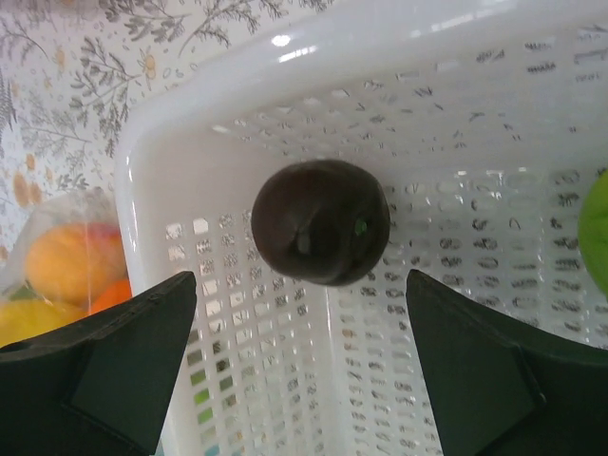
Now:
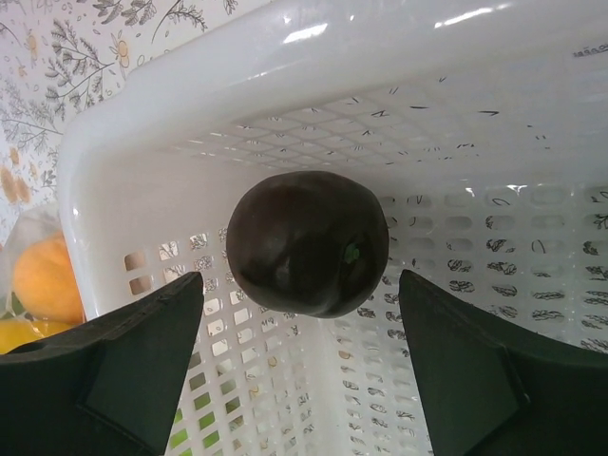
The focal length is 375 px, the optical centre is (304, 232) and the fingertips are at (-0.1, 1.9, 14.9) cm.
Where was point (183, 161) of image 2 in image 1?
[224, 145]
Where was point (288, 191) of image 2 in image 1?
[307, 172]
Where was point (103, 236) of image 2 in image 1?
[149, 207]
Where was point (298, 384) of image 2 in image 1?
[305, 359]
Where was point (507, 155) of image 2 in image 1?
[487, 145]
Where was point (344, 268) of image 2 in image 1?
[353, 239]
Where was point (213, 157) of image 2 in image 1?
[248, 142]
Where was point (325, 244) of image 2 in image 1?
[339, 216]
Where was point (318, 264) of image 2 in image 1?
[333, 233]
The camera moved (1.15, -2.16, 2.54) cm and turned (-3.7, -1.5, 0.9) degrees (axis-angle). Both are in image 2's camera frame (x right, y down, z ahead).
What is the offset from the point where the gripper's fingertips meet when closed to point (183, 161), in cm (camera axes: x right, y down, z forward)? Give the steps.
Match in image 1: (224, 145)
Lens distortion: small
Corrected for the turn = (224, 145) rotated by (3.7, 1.5, -0.9) degrees = (231, 121)
Disparity in x = 231 - 183 = 48 px
Pixels from centre = 231 - 304 = -73 px
Depth = (focal length · move right - pixels from centre · move ahead) / disparity = (375 · 1.15 - (-73) · 2.54) / 48 = (431.25 - (-185.42)) / 48 = 616.67 / 48 = 12.8 cm
Right of the camera = (x - centre x) · depth / focal length = (183 - 304) · 12.8 / 375 = -4.1 cm
Down from the camera = (y - centre y) · depth / focal length = (161 - 232) · 12.8 / 375 = -2.4 cm
Offset = (right, down, depth) - fingertips = (-4.1, -2.4, 12.8) - (-0.1, 1.9, 14.9) = (-4.0, -4.3, -2.1) cm
Is that point where the fingertips would close? no
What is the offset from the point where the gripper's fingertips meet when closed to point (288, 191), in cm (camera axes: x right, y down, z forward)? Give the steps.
Match in image 1: (307, 172)
Lens distortion: small
Corrected for the turn = (307, 172) rotated by (3.7, 1.5, -0.9) degrees = (316, 147)
Disparity in y = 147 - 191 = -44 px
Pixels from centre = 147 - 232 = -85 px
Depth = (focal length · move down - pixels from centre · move ahead) / disparity = (375 · (-2.16) - (-85) · 2.54) / (-44) = (-810 - (-215.9)) / (-44) = -594.1 / (-44) = 13.5 cm
Right of the camera = (x - centre x) · depth / focal length = (288 - 304) · 13.5 / 375 = -0.6 cm
Down from the camera = (y - centre y) · depth / focal length = (191 - 232) · 13.5 / 375 = -1.5 cm
Offset = (right, down, depth) - fingertips = (-0.6, -1.5, 13.5) - (-0.1, 1.9, 14.9) = (-0.5, -3.4, -1.4) cm
Is that point where the fingertips would close? no
